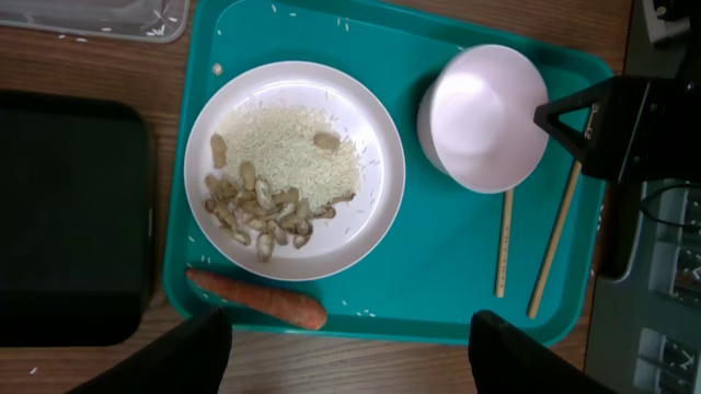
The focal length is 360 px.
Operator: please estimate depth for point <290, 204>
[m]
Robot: 0.305 m
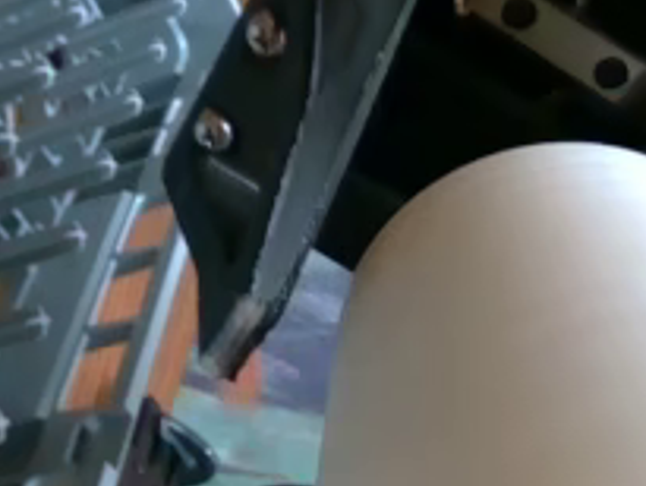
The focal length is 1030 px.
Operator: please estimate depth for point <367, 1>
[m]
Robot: 0.152 m
